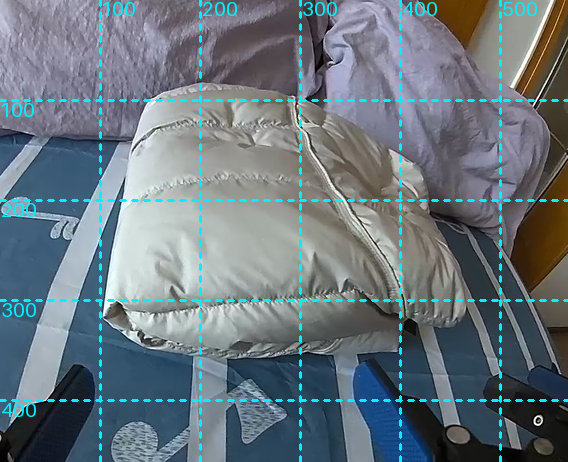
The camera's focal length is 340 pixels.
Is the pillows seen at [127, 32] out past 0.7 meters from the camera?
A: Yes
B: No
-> B
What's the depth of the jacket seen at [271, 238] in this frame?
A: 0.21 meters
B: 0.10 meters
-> A
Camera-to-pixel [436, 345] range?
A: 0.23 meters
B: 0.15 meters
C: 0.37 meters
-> C
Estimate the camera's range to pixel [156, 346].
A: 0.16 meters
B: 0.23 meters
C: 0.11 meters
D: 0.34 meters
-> B
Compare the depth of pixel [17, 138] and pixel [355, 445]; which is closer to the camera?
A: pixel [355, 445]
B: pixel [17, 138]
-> A
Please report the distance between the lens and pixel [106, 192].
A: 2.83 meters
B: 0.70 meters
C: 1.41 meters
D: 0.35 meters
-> D
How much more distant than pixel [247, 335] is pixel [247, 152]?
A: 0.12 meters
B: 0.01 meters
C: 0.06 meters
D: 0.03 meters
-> C
